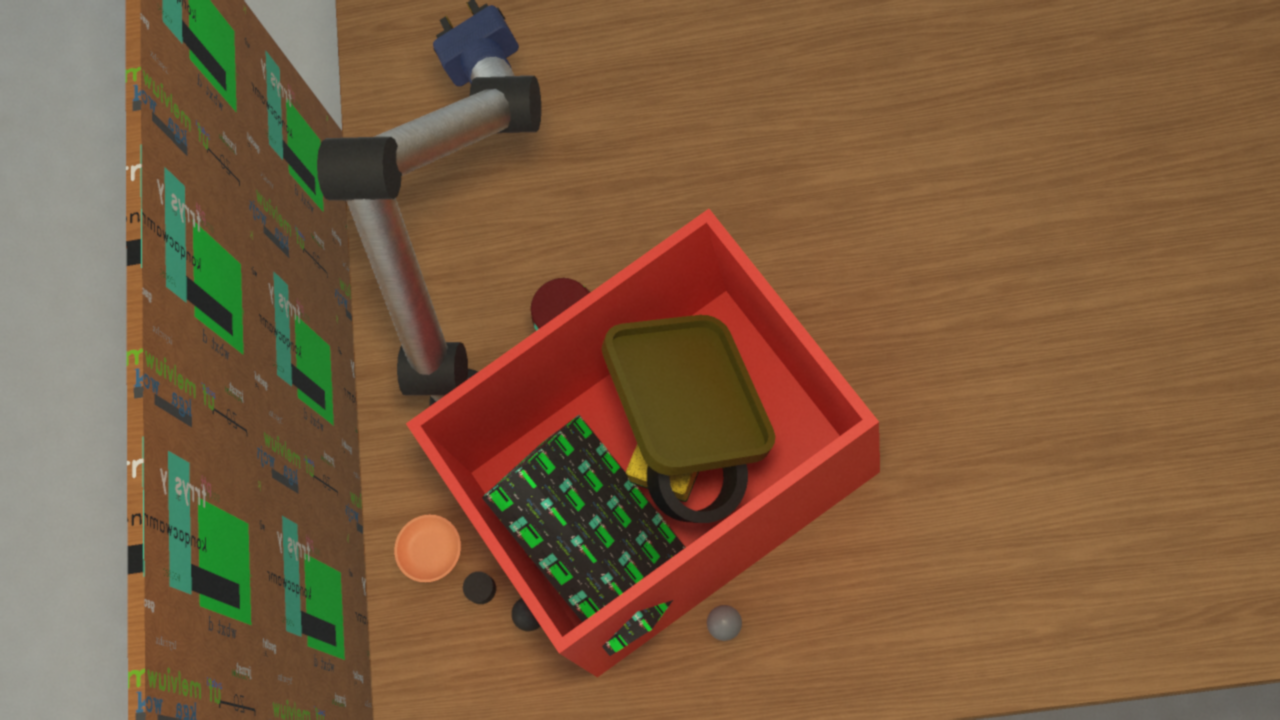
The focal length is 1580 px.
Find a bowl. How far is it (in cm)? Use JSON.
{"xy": [427, 548], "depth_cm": 186.6}
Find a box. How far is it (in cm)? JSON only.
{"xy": [585, 525], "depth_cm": 166.3}
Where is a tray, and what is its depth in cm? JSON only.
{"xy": [687, 394], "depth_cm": 170.9}
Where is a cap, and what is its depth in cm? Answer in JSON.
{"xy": [479, 587], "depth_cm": 182.7}
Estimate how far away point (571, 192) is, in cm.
198.2
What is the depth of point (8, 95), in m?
3.18
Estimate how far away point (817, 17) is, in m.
2.00
